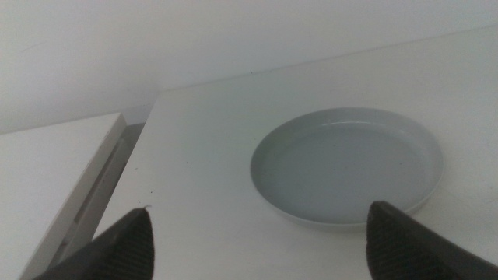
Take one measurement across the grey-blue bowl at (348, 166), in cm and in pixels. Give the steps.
Real size ≈ 18.5 cm
Edges: (250, 166), (442, 166)
Size in pixels = 442 - 250 = 192 px
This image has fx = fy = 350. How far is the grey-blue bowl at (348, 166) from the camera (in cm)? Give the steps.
Distance = focal length * real size / size in pixels = 350 * 18.5 / 192 = 33.7 cm
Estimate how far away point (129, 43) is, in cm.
58.9
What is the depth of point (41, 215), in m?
0.410
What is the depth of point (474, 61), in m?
0.490
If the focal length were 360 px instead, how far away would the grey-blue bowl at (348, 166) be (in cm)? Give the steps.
Distance = focal length * real size / size in pixels = 360 * 18.5 / 192 = 34.7 cm
